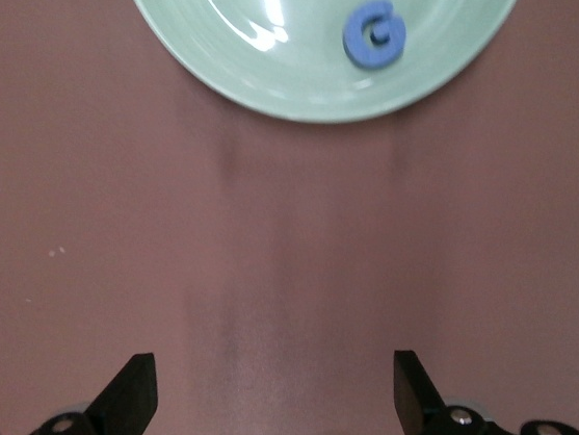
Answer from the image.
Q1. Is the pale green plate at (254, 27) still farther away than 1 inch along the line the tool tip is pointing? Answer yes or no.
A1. yes

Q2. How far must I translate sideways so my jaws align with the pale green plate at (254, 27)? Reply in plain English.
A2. The side offset from the fingertips to the pale green plate at (254, 27) works out to 0.014 metres to the left.

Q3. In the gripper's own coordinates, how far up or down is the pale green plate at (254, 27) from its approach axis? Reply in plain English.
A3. In the gripper frame, the vertical correction needed to align with the pale green plate at (254, 27) is 0.150 metres up.

